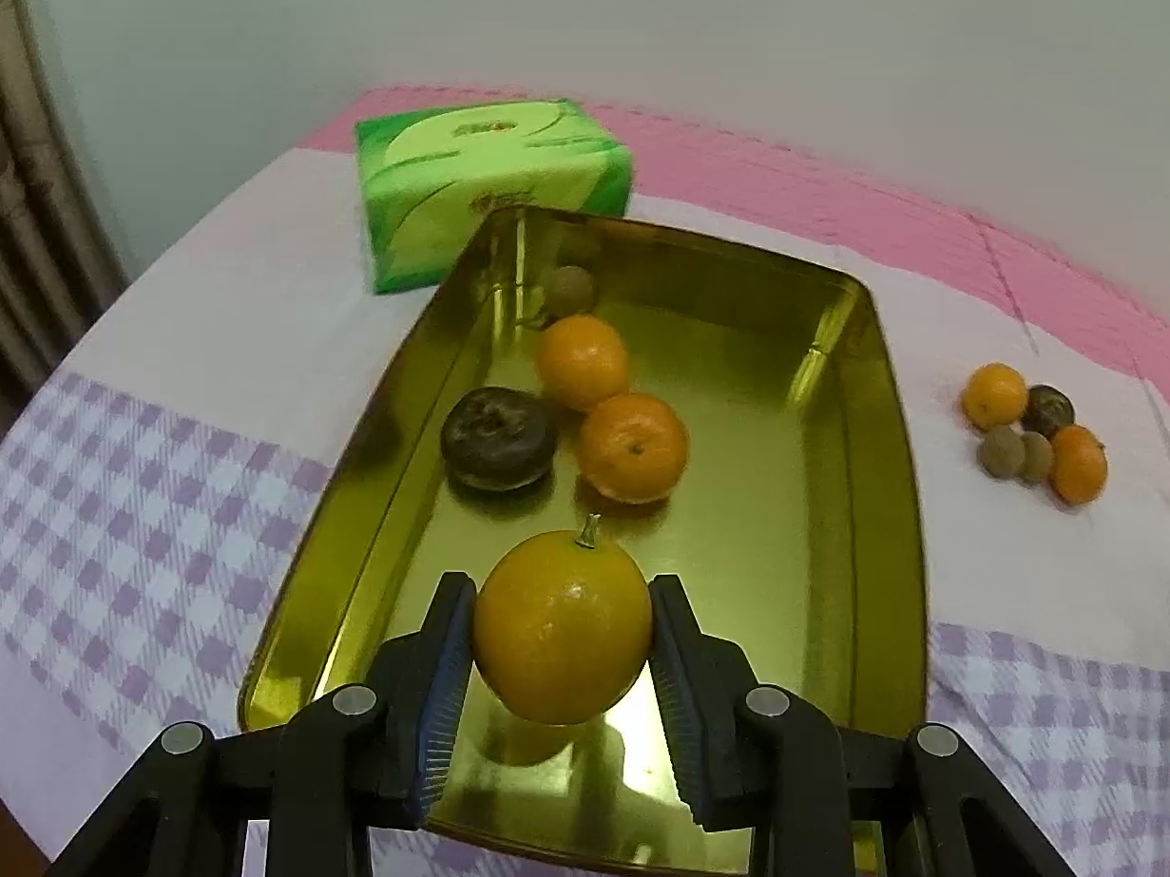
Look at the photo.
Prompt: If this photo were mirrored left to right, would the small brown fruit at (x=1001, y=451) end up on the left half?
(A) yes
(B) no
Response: A

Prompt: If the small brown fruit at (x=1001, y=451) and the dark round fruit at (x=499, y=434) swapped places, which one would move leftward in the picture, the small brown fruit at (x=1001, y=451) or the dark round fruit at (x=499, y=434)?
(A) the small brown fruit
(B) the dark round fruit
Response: A

